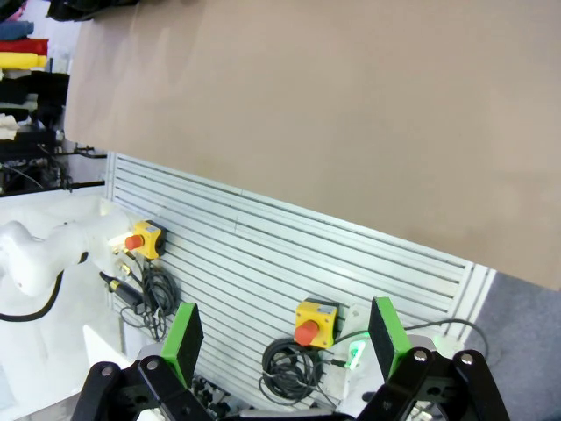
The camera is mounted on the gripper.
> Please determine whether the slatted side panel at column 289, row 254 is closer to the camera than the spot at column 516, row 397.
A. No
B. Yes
B
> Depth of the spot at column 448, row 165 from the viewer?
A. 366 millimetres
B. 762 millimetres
A
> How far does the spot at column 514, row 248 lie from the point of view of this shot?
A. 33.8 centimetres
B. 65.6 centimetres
A
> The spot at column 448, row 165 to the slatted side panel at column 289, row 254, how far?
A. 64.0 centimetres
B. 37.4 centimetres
B
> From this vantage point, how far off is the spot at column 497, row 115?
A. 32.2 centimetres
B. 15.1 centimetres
A
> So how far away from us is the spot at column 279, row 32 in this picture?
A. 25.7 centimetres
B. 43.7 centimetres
B
